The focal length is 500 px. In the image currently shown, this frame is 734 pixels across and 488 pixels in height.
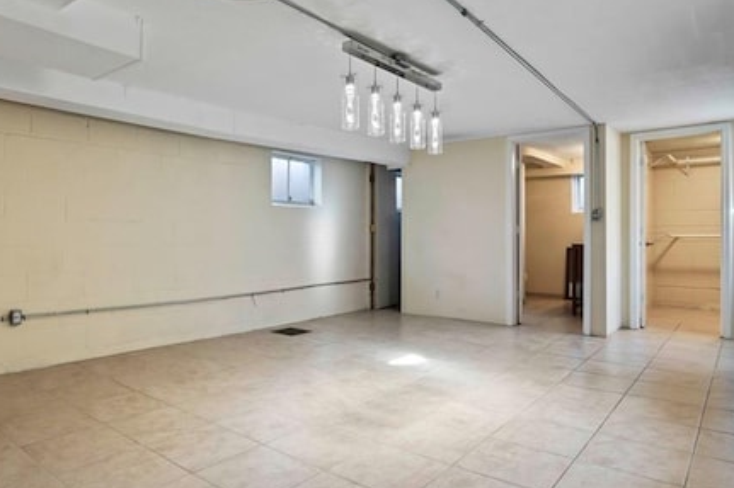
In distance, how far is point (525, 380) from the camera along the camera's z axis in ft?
13.6

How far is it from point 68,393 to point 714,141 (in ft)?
27.0

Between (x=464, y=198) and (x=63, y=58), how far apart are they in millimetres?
5071

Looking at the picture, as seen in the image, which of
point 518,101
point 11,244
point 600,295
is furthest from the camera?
point 600,295

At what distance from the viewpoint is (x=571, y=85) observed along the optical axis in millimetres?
4336

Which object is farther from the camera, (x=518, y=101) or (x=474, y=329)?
(x=474, y=329)

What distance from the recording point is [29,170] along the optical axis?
4.09 meters

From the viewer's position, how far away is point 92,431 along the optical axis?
2886mm

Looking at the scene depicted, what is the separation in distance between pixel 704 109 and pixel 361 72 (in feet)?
12.1

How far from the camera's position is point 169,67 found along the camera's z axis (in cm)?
367

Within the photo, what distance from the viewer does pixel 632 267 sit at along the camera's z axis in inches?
255

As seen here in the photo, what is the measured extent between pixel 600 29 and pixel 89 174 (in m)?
4.31

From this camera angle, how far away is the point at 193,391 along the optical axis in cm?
365

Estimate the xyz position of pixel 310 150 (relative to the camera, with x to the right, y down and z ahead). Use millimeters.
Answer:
(-705, -1152, 6041)

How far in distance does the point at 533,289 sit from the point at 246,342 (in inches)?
246

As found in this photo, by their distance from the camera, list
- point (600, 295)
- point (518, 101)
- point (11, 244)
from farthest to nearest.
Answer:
1. point (600, 295)
2. point (518, 101)
3. point (11, 244)

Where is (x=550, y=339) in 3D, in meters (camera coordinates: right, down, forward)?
(2.03, 1.06, 5.76)

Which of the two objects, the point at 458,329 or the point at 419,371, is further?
the point at 458,329

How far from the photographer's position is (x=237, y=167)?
5833 mm

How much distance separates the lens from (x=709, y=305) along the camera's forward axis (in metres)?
8.26

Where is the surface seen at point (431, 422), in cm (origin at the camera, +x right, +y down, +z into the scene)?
(39, 111, 318)

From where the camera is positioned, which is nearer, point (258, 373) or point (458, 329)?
point (258, 373)

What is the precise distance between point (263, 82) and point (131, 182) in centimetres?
182
